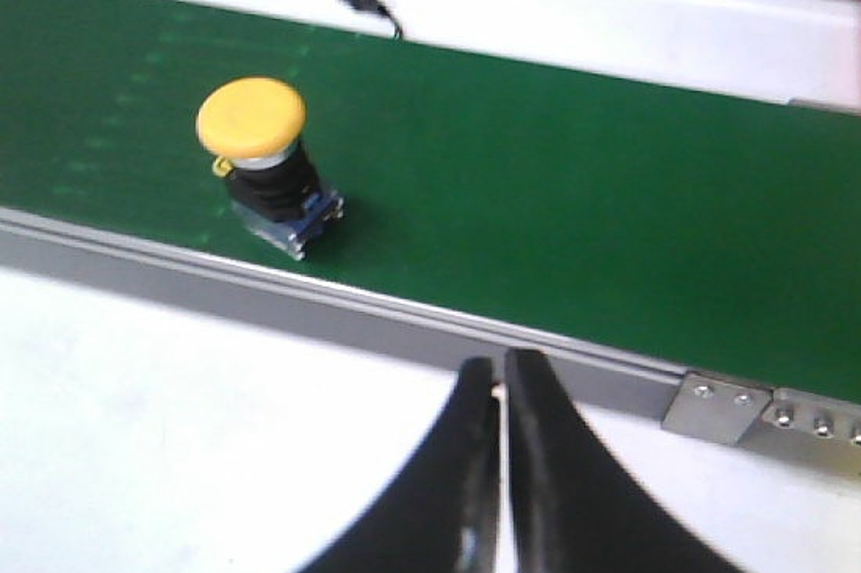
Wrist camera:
Can you tell me the distance from the gripper's fingers to the yellow button at [252, 118], in inches? Reply in plain English.
Answer:
From the fingertips, the distance to the yellow button at [252, 118] comes to 7.3 in.
